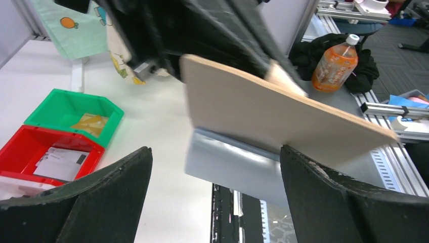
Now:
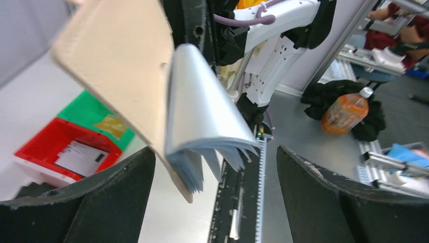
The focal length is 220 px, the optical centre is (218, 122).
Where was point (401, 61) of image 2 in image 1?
[385, 6]
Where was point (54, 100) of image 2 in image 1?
[23, 109]
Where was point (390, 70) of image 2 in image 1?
[375, 17]
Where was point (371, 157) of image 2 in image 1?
[369, 107]
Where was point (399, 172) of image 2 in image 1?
[400, 118]
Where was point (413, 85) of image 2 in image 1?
[401, 34]
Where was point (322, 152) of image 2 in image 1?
hidden
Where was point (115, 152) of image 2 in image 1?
[97, 150]
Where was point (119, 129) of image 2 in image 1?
[98, 127]
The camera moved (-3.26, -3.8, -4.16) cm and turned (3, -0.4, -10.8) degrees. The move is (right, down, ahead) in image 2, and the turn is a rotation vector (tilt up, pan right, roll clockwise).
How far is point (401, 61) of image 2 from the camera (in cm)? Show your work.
Same point in image 1: (385, 6)
Lens distortion: small
With the camera's turn undone = (385, 6) rotated by (-3, 0.4, 10.8) degrees = (401, 52)
Shift in y = 52 - 61 = -9 px, too small to triangulate
Depth: about 125.2 cm
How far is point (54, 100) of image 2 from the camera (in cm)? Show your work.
Same point in image 1: (23, 109)
Lens distortion: small
With the camera's turn undone = (23, 109) rotated by (-3, 0.4, 10.8) degrees = (32, 85)
Shift in x = 32 - 54 = -22 px
Pixels from centre = 32 - 218 = -186 px
Depth = (focal length * move right - pixels from centre * move ahead) / shift = (220 * (-3.26) - (-186) * (-4.16)) / (-22) = (-717.2 - 773.76) / (-22) = -1490.96 / (-22) = 67.8 cm
